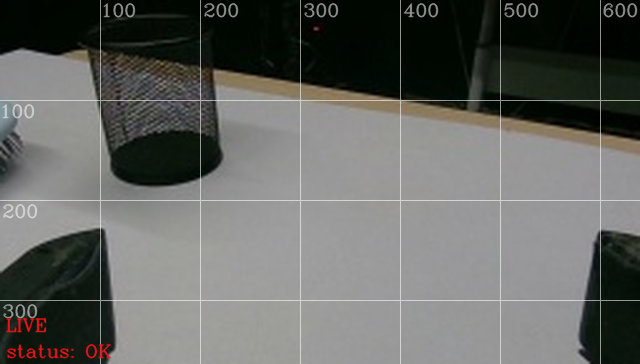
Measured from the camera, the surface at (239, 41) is 1814 millimetres away.
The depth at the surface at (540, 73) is 1656 millimetres.
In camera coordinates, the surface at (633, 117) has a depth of 1670 millimetres.
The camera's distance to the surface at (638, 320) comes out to 78 millimetres.
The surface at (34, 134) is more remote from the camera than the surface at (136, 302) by 185 millimetres.
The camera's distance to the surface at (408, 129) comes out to 467 millimetres.
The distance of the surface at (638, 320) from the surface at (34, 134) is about 478 millimetres.
